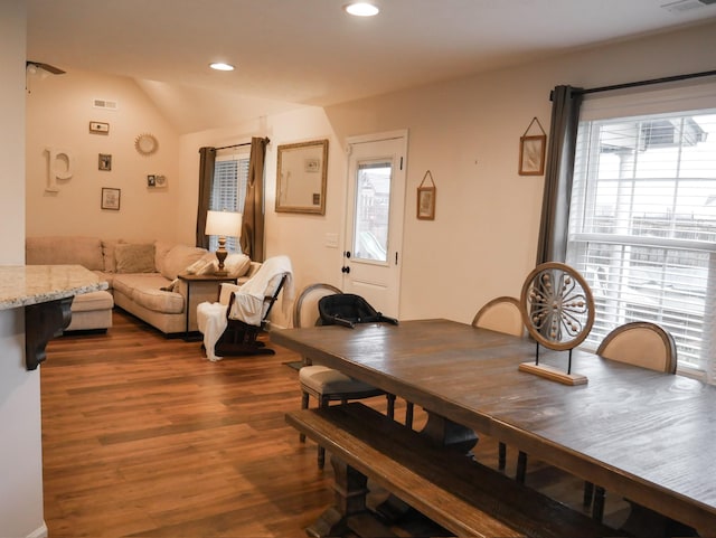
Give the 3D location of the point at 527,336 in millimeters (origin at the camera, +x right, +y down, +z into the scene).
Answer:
(990, 392, 3504)

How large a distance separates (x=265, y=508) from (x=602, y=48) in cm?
310

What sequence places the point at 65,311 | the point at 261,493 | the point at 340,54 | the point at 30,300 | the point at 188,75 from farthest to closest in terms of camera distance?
the point at 188,75 > the point at 340,54 > the point at 261,493 > the point at 65,311 > the point at 30,300

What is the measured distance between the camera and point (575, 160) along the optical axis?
3.63 meters

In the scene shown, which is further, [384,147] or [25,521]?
[384,147]

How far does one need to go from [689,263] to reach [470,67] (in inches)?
75.1

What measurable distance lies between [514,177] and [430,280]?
1086 mm

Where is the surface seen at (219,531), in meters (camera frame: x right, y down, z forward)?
(-0.58, 1.11, 2.53)

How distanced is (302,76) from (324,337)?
2.46 metres

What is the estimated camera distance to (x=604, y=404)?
2.09m

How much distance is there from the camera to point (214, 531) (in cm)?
252

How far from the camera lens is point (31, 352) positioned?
223 cm

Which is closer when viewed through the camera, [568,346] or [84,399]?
[568,346]

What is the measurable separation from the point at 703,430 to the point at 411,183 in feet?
10.7

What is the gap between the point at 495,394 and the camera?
2131mm

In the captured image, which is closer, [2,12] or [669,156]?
[2,12]

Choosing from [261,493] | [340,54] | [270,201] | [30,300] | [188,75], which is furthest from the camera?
[270,201]

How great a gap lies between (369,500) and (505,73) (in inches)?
113

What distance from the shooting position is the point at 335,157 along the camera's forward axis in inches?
225

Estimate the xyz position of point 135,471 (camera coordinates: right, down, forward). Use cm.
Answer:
(-113, 103, 305)

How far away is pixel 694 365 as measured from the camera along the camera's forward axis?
3154 mm

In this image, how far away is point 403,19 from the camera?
3143mm

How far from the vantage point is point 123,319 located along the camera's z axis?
23.1ft
